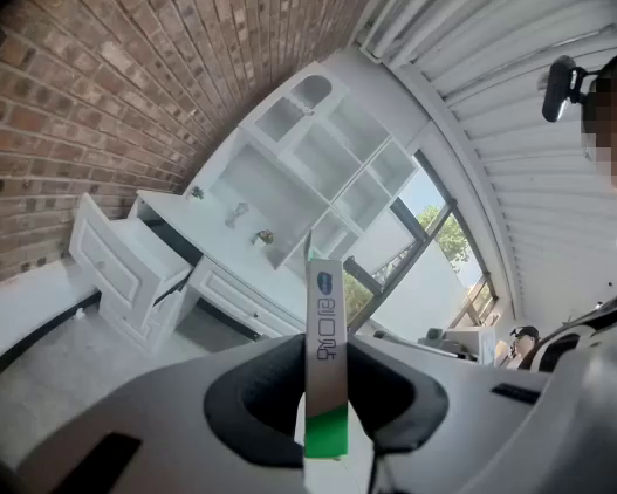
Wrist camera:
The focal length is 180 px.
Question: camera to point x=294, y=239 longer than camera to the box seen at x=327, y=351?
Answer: yes

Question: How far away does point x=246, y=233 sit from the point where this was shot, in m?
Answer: It's about 1.180 metres away.

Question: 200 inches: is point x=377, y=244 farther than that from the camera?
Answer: no

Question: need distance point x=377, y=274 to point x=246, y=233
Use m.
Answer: My estimate is 1.439 metres.

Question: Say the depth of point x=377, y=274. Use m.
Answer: Roughly 1.872 metres from the viewpoint.

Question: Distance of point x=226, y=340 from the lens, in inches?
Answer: About 48.0 inches from the camera.

